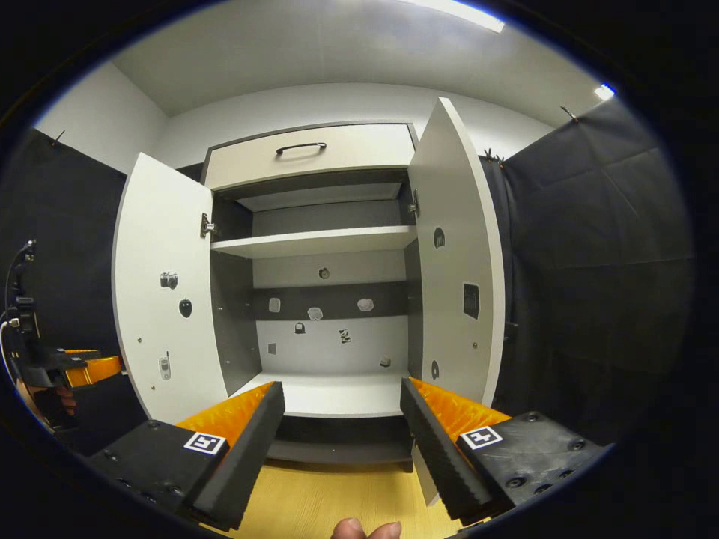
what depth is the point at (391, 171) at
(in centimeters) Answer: The depth of the point at (391, 171) is 44.1 cm.
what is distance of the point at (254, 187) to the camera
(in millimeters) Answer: The point at (254, 187) is at a depth of 444 mm.
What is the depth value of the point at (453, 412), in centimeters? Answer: The point at (453, 412) has a depth from the camera of 8.3 cm.
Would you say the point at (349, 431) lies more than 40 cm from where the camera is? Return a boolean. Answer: true
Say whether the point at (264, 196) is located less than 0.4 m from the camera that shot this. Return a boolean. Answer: false
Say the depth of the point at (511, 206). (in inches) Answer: The estimated depth of the point at (511, 206) from the camera is 29.8 in.
